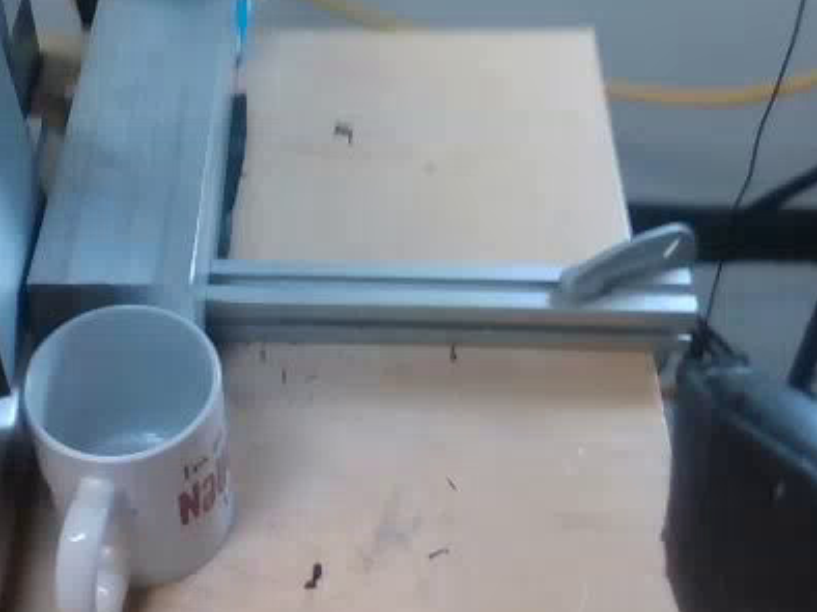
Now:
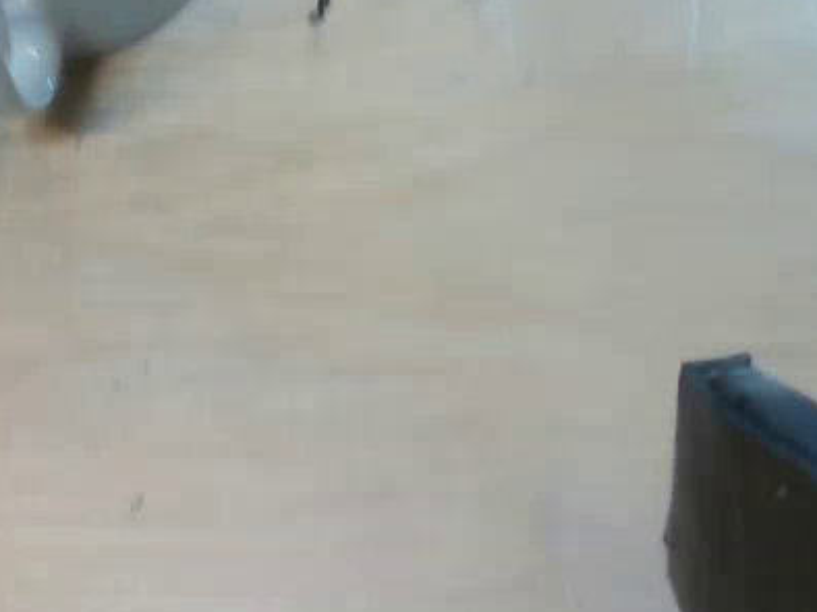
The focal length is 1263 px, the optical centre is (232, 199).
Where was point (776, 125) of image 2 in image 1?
out of view
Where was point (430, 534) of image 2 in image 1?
out of view
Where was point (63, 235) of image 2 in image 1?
out of view
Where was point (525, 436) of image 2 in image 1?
out of view
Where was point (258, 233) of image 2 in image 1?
out of view
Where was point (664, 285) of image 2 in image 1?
out of view
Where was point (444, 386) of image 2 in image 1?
out of view
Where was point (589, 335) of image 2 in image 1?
out of view
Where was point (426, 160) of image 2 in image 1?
out of view
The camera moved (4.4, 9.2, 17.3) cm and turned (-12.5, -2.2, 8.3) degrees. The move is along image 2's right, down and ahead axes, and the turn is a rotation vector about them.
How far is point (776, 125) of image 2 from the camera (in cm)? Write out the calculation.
Match in image 1: out of view, so can't triangulate
Depth by eye ≈ 33.9 cm
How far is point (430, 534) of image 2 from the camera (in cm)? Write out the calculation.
Match in image 1: out of view, so can't triangulate
Depth by eye ≈ 29.4 cm
